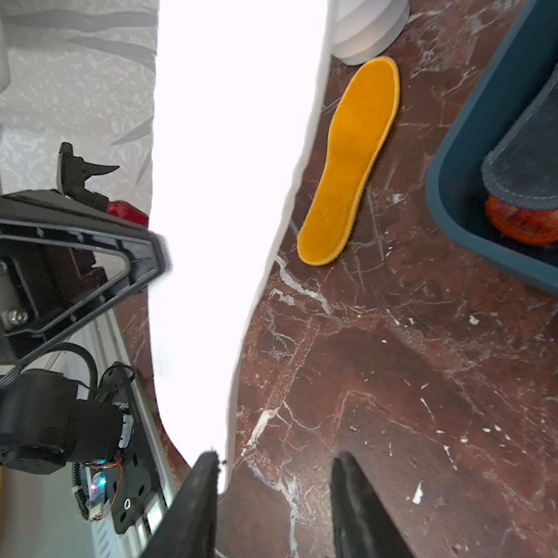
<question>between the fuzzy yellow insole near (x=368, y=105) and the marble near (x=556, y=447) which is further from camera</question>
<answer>The fuzzy yellow insole</answer>
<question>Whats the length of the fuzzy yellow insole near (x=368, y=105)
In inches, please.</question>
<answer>9.2in</answer>
